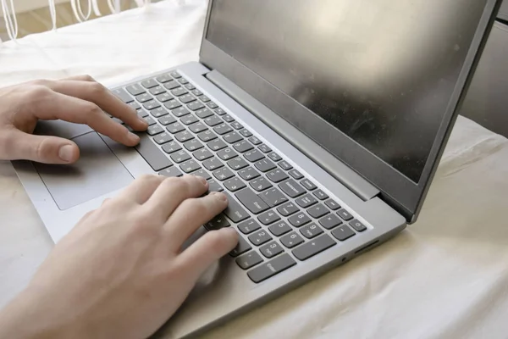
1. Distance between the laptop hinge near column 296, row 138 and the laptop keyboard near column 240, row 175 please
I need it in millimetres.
69 millimeters
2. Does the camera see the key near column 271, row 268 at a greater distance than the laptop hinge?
no
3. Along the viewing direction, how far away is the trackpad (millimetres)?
683 millimeters
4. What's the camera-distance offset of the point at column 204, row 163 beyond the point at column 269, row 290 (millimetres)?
109 millimeters
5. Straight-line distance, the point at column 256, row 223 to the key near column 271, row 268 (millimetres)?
48 millimeters
